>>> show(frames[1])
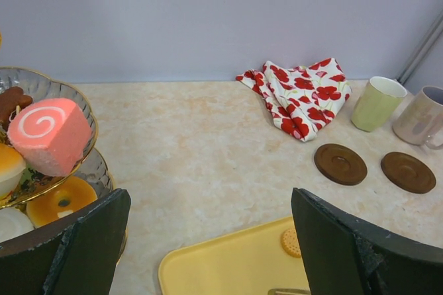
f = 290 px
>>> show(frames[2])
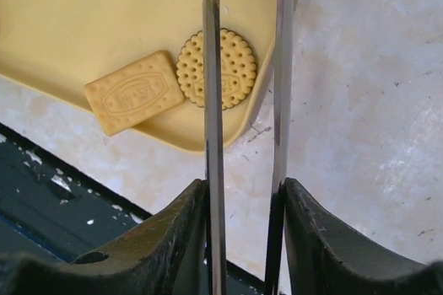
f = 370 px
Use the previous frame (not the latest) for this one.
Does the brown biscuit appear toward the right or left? left
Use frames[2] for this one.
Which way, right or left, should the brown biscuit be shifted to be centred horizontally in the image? right
